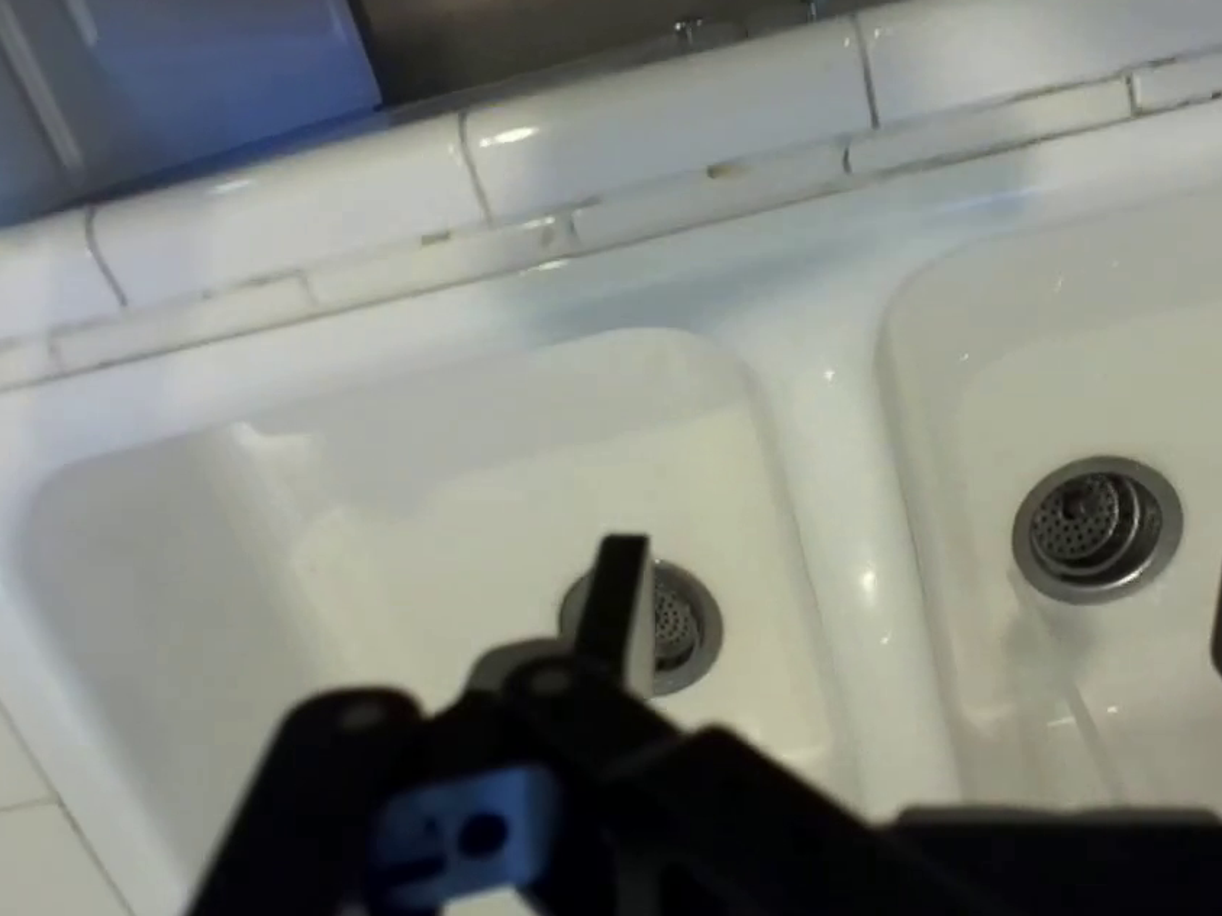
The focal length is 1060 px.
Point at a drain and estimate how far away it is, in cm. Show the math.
Location: (1100, 515)
Edge pixels: (1014, 546), (1180, 512)
Apparent size = √((1180 − 1014)² + (546 − 512)²) = 169 px
Physical size ≈ 11.1 cm
Distance = focal length × physical size ÷ apparent size = 1060 × 11.1 ÷ 169 = 69.6 cm
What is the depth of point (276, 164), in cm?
42.4
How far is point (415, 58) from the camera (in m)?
1.260
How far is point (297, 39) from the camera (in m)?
1.020
